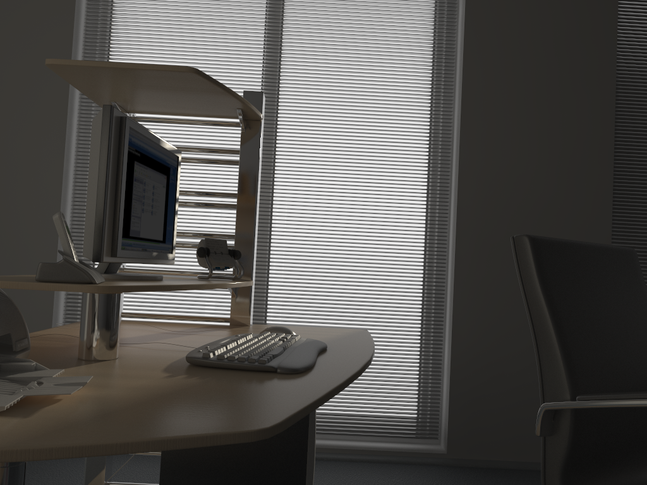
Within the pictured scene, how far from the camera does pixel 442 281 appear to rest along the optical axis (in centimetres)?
291

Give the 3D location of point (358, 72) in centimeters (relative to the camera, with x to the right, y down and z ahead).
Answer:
(18, -89, 294)

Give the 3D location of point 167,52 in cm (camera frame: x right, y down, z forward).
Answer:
(-85, -103, 305)

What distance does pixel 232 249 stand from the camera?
6.56ft

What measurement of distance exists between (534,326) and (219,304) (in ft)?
6.75

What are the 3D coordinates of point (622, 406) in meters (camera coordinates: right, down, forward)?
(0.54, 0.29, 1.01)

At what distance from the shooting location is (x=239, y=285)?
1.75 metres

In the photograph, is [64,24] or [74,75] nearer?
[74,75]

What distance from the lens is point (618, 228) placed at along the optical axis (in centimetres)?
294

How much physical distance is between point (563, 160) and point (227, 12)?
191 cm

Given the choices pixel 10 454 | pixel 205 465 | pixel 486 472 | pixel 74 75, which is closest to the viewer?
pixel 10 454

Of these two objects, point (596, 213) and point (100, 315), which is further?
point (596, 213)

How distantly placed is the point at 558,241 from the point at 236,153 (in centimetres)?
116

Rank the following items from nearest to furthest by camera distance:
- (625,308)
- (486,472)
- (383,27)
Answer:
1. (625,308)
2. (486,472)
3. (383,27)

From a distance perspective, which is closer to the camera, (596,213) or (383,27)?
(596,213)

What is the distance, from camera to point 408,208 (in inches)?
120

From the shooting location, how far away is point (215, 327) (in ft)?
6.10

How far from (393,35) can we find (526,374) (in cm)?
189

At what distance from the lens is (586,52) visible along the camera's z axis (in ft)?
9.53

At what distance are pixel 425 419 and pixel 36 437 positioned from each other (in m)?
2.57

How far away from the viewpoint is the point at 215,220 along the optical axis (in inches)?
114

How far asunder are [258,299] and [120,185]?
66.0 inches

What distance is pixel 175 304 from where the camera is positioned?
113 inches
